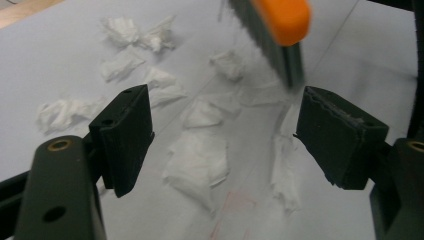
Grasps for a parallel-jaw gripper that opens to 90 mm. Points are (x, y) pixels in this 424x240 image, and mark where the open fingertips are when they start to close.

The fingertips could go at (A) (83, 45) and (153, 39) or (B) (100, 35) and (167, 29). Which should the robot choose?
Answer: B

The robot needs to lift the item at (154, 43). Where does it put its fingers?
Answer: [[101, 37], [168, 32]]

